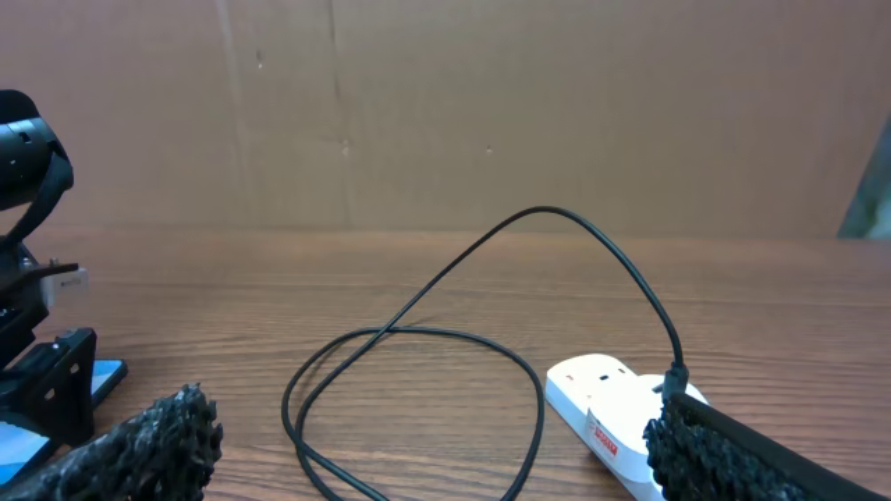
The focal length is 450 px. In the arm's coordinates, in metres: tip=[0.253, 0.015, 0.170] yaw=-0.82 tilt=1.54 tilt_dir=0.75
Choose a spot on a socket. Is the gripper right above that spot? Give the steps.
Socket: pixel (606, 404)
Spot straight below the gripper: below the picture
Gap right in the picture ≈ 0.097 m
Gap up in the picture ≈ 0.132 m
Picture right, in the arm's axes = (cos(yaw), sin(yaw)) = (cos(-0.82), sin(-0.82)) = (0.682, -0.731)
Picture up, in the arm's axes = (-sin(yaw), cos(yaw)) = (0.731, 0.682)
Move = gap right × picture right + gap up × picture up = 0.097 × (0.682, -0.731) + 0.132 × (0.731, 0.682) = (0.163, 0.019) m
Target = tip + move = (0.253, 0.015) + (0.163, 0.019) = (0.416, 0.034) m
Length of the move = √(0.163² + 0.019²) = 0.164 m
Lined up (within 0.02 m)? 0.164 ≥ 0.02, so no
